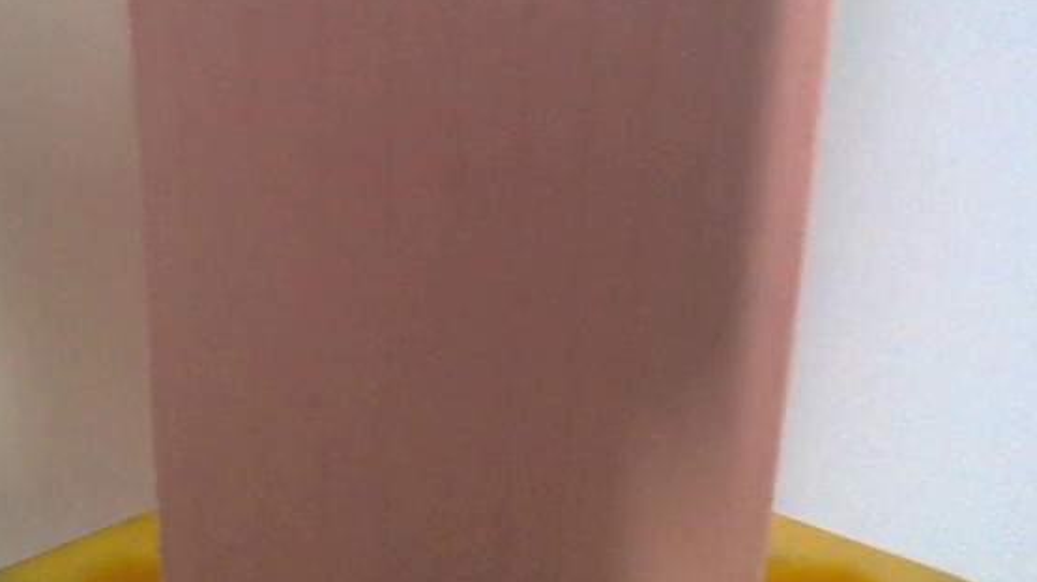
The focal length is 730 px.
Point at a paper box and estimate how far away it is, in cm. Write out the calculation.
Position in the image: (470, 247)
Opposite edges: (145, 228), (803, 228)
Span in the image = 803 − 145 = 658 px
Physical span ≈ 4.2 cm
Depth = focal length × physical span ÷ span in the image = 730 × 4.2 ÷ 658 = 4.7 cm
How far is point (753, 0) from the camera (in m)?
0.045
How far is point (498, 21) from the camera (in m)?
0.045
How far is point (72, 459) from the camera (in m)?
0.112
